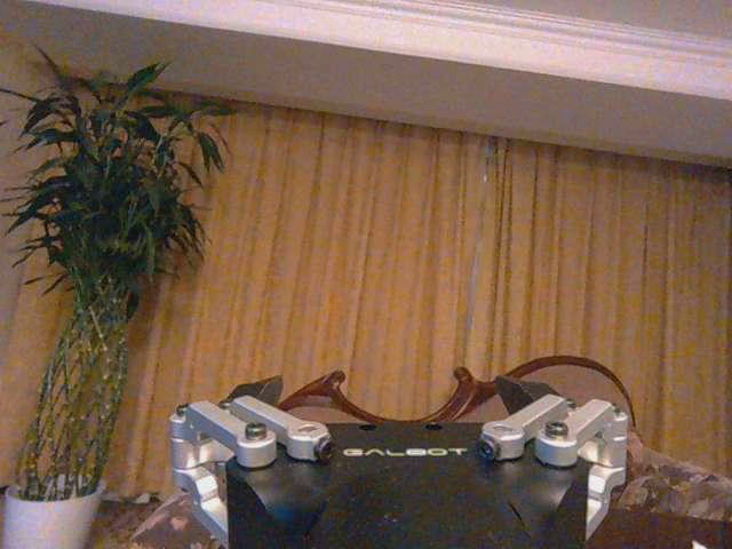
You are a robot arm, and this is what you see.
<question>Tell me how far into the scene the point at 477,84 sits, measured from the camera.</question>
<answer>2.081 metres.</answer>
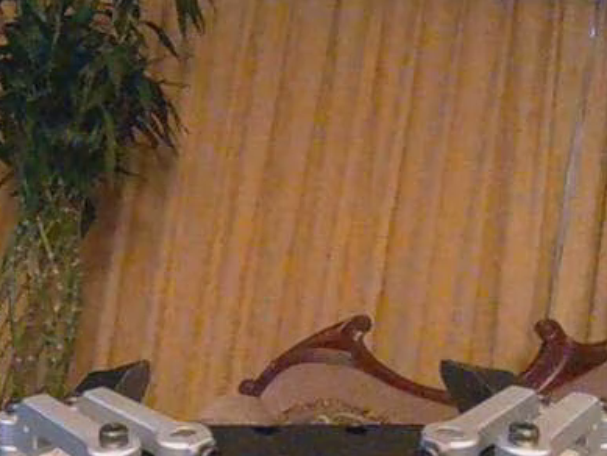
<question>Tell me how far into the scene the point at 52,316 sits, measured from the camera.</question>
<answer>1.960 metres.</answer>
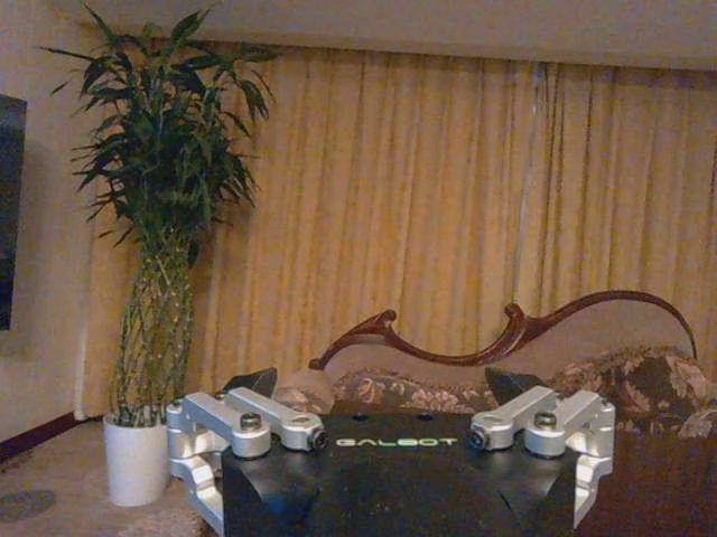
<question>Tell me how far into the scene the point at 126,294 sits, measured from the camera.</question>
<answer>2.580 metres.</answer>
